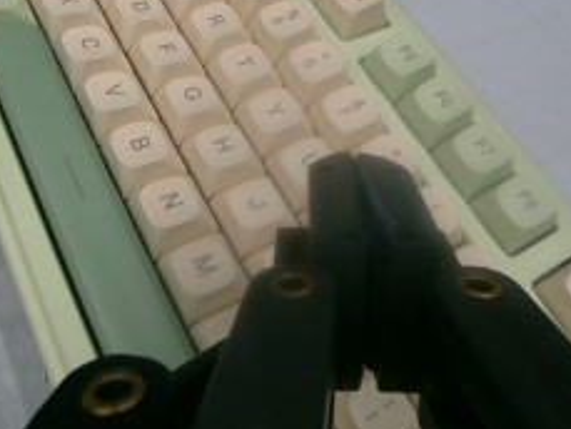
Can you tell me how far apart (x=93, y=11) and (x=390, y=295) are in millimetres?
133

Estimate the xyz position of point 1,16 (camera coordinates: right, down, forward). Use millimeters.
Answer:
(-82, -57, 156)

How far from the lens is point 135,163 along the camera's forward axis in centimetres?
13.8

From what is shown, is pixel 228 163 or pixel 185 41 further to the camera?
pixel 185 41

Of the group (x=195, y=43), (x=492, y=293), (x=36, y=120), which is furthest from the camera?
(x=195, y=43)

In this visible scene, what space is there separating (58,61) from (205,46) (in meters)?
0.043

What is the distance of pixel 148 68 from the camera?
0.509 feet

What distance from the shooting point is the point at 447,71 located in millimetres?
164

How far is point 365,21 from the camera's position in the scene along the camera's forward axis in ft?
0.566

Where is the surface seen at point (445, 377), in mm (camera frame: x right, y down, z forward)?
(21, 21, 71)

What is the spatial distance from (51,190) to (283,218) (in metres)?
0.057

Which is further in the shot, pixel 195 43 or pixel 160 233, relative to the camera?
pixel 195 43

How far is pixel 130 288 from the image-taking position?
126 mm

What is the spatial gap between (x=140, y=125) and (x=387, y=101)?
7.3 cm

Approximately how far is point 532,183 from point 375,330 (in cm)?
8.8

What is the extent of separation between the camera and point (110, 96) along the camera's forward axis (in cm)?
14.7

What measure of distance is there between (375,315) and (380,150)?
75 mm

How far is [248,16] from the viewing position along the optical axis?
171 mm

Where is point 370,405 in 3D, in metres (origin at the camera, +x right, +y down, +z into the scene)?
(0.019, 0.041, 0.119)

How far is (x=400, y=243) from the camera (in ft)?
0.253

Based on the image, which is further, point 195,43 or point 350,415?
point 195,43

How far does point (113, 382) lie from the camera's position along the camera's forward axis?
63 millimetres

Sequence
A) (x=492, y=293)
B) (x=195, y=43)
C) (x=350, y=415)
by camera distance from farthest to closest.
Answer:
(x=195, y=43), (x=350, y=415), (x=492, y=293)
